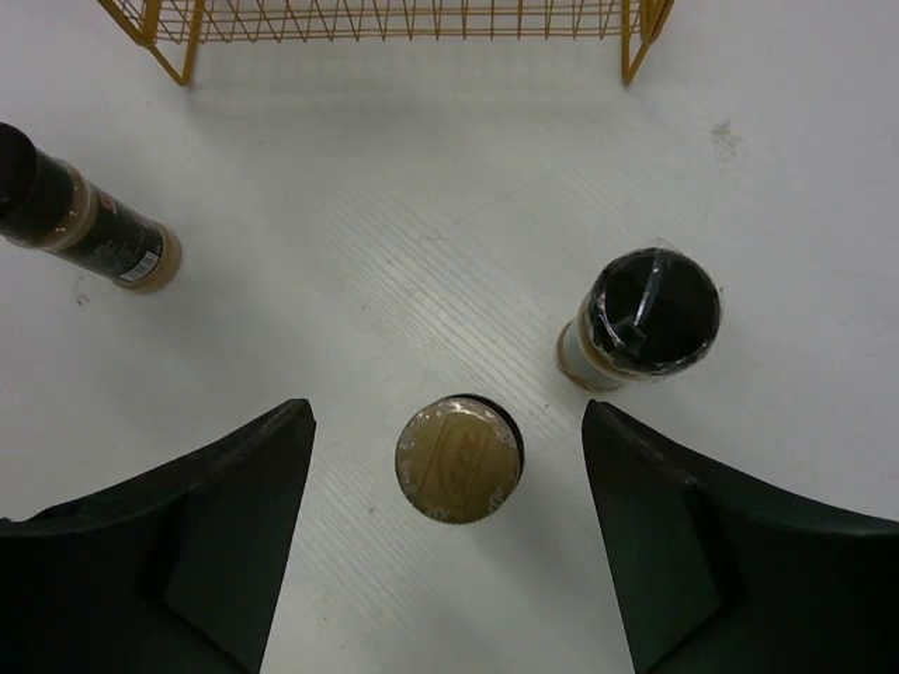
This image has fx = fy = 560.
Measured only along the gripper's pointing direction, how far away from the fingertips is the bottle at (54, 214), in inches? 3.7in
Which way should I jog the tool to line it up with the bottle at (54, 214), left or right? left
